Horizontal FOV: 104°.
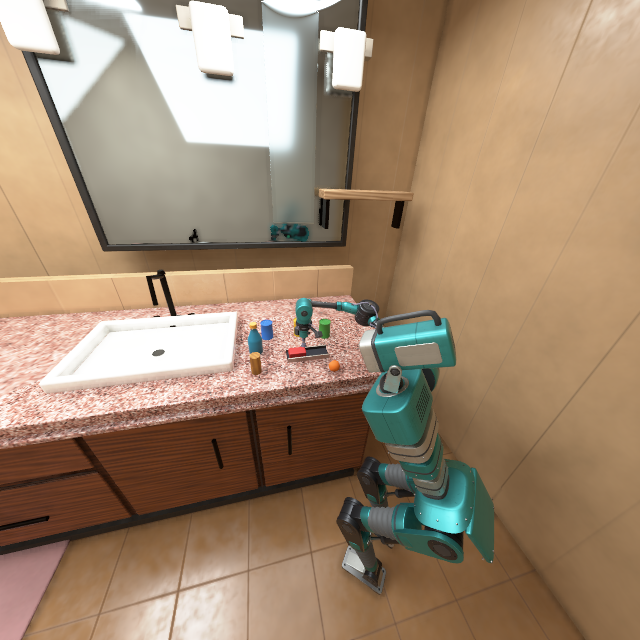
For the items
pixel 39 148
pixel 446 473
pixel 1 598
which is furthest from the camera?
pixel 39 148

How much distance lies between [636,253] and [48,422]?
201.5cm

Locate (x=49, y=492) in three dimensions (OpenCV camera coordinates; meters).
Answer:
(-1.139, 0.727, 1.043)

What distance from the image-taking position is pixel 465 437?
157.2cm

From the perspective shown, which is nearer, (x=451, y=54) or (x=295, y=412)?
(x=295, y=412)

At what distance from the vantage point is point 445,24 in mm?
1453

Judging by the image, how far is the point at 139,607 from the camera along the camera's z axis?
41.31 inches

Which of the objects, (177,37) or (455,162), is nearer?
(177,37)

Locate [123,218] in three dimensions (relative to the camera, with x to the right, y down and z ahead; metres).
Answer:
(-1.132, -0.585, 1.426)

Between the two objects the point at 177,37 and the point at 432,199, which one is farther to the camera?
the point at 432,199

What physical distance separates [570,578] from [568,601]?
0.116 metres

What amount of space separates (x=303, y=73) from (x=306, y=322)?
1319 millimetres

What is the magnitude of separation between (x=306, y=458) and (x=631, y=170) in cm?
172.5

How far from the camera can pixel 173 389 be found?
3.212 ft

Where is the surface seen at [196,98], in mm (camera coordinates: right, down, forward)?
(-622, -1115, 1246)

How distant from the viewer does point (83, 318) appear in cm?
140.1

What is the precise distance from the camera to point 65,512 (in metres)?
1.128

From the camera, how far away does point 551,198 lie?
100.7cm

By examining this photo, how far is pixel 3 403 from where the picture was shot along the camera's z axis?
0.892 metres

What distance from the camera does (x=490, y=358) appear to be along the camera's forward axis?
134.7 centimetres

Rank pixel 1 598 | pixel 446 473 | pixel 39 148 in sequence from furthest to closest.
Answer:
pixel 39 148, pixel 1 598, pixel 446 473

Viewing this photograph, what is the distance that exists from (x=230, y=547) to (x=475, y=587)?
1.168 metres

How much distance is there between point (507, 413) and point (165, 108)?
2.324 meters
